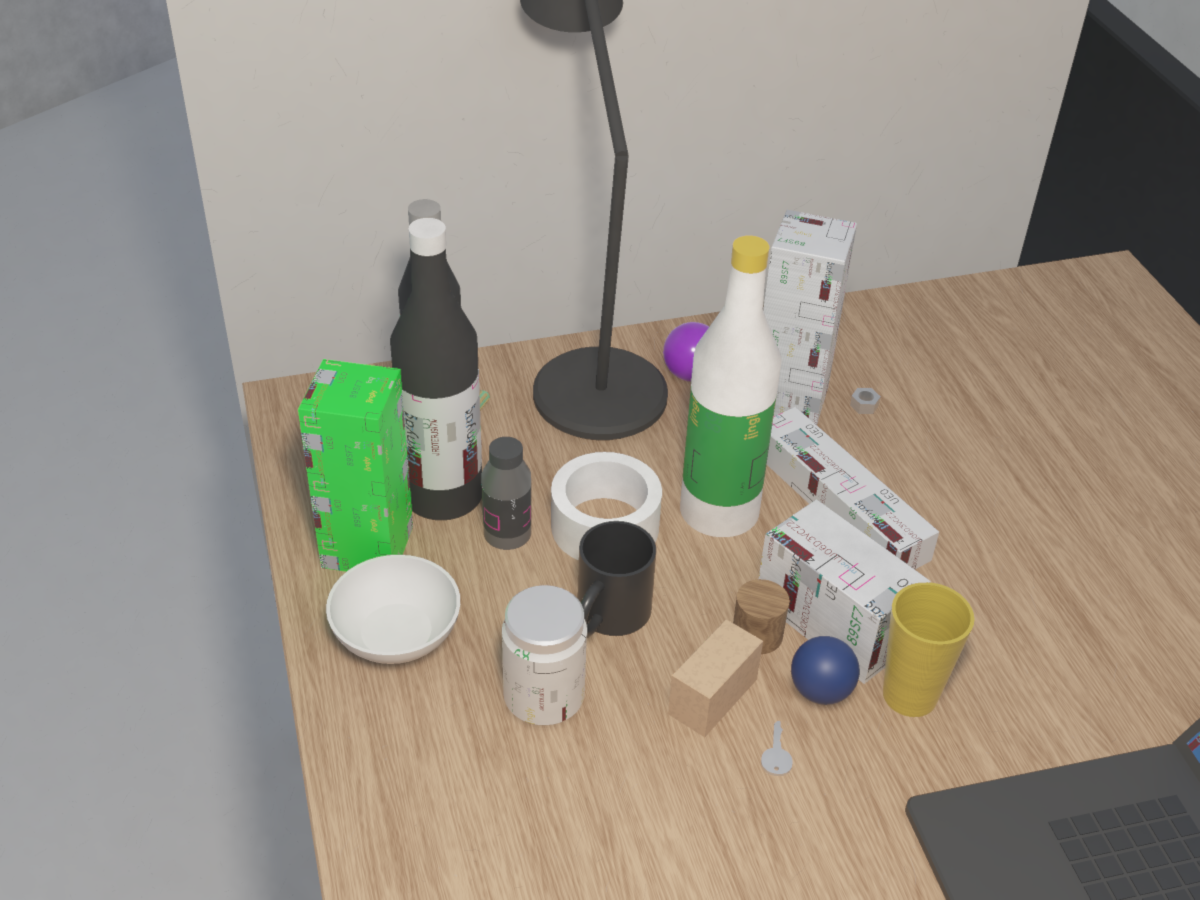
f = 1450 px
At what distance from the camera does the jar at pixel column 544, row 655 appear? Tell me briefly. -> 1.13 meters.
i need the depth for the point at column 835, row 302
Answer in a sentence. -> I'd estimate 1.37 meters.
From this vantage point, how far off is the ball at pixel column 825, row 670? Tell me briefly. -> Approximately 1.18 meters.
What's the distance to the bottle at pixel column 732, row 404 from the camera position? Tell me briefly. -> 1.24 meters from the camera.
Along the viewing direction, how far away is the bowl at pixel column 393, row 608? Answer in a sentence. -> I'd estimate 1.27 meters.
How do the point at column 241, row 892 and the point at column 423, row 325 compare, which is closer to the camera? Answer in a sentence. -> The point at column 423, row 325 is nearer.
What's the range from the camera to the point at column 690, row 520? Tell me briefly. -> Around 1.36 meters.
Of the point at column 589, row 586 and the point at column 73, row 783, which sits deeper in the scene? Answer in a sentence. -> The point at column 73, row 783 is further.
